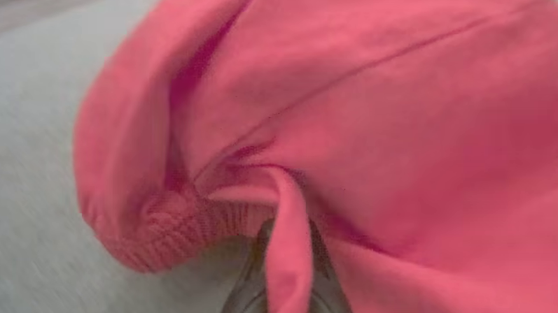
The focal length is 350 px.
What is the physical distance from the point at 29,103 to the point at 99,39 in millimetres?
102

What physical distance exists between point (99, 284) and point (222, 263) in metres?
0.054

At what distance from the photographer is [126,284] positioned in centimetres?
13.8

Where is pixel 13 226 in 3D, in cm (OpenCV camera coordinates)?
(-13.4, 3.5, 17.0)

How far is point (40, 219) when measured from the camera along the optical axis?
171 mm

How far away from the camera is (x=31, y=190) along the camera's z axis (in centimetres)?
18.6

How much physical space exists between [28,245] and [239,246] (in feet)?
0.341

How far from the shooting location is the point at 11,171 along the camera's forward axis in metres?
0.200

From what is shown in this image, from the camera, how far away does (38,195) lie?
18.3cm

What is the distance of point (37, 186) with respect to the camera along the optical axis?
0.187 meters

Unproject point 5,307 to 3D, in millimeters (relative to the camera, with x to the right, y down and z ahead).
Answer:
(-117, 64, 139)

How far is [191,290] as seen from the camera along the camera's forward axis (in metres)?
0.133

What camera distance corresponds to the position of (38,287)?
0.143 metres

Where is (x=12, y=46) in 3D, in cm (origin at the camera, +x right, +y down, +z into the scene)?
(-26.0, -10.7, 34.9)

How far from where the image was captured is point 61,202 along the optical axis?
0.578ft
